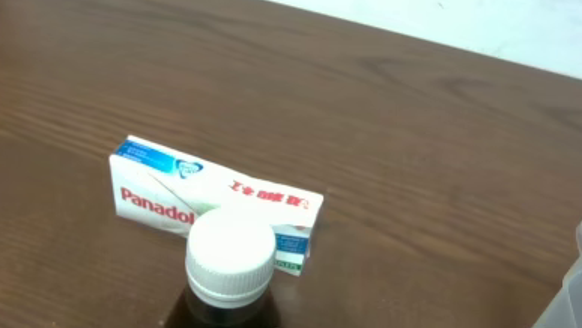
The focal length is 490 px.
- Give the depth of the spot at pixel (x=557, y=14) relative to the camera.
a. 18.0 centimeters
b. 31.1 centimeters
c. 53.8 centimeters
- c.
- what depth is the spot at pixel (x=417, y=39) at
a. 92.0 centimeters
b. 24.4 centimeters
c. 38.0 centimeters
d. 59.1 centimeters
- d.
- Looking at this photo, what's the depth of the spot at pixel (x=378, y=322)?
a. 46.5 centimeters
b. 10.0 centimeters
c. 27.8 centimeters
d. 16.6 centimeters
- c.
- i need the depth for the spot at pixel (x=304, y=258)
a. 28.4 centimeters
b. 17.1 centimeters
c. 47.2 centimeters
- a.
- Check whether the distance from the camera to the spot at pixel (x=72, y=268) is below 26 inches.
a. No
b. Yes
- b.
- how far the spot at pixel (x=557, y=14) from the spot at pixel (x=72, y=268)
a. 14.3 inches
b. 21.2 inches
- b.
